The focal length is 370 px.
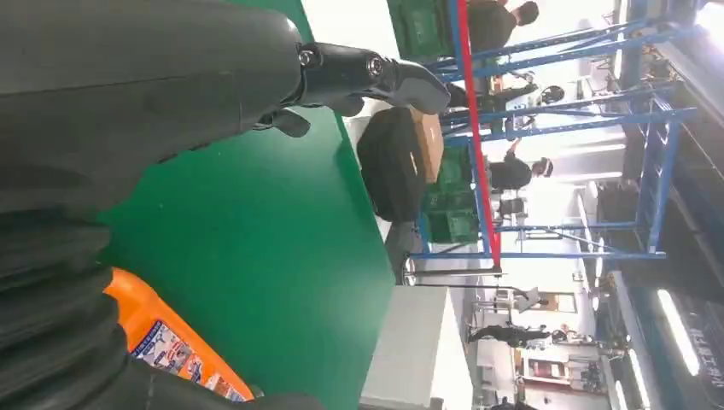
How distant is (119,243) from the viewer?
340 mm

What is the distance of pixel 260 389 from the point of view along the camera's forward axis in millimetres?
491
